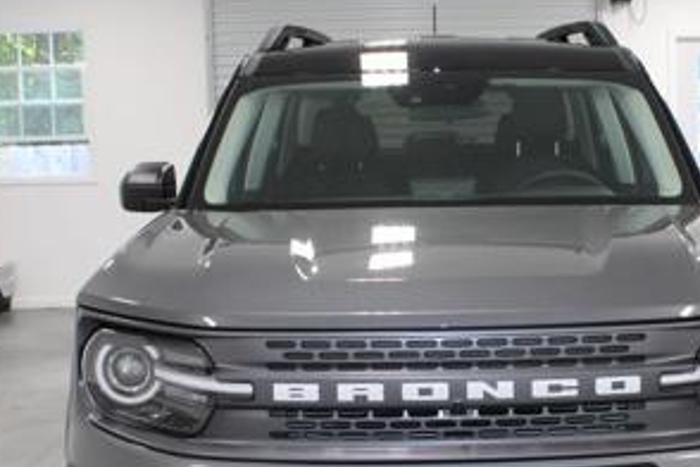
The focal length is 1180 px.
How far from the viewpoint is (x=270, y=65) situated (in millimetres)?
3251

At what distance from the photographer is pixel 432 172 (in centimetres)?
290

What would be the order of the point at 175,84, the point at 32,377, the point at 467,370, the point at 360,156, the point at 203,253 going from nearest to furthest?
the point at 467,370 → the point at 203,253 → the point at 360,156 → the point at 32,377 → the point at 175,84

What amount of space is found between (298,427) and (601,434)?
508 mm

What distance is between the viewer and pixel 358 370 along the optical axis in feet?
6.46

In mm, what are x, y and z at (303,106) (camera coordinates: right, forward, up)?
(-117, 3141, 329)

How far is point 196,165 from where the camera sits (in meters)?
3.01

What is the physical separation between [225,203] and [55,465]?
232cm

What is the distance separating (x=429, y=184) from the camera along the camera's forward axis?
2.87 metres

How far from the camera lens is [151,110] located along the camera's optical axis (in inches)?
412

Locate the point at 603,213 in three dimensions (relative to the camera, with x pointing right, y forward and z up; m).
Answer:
(0.56, 2.59, 0.05)

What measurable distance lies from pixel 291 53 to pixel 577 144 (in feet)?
2.72

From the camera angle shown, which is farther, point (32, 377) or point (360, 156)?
point (32, 377)

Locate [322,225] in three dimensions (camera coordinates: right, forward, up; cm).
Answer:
(-6, 253, 2)

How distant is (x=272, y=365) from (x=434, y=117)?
122 centimetres

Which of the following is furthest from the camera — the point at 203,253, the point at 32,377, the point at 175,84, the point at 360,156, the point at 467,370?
the point at 175,84

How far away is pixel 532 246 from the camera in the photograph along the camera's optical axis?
2.24 m

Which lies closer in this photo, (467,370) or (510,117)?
(467,370)

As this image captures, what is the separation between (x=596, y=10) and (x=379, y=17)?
187 centimetres

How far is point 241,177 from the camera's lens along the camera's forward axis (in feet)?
9.89

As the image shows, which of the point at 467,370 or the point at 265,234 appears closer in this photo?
the point at 467,370

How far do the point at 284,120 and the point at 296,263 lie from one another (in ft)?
3.30

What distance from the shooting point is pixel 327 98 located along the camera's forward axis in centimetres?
313
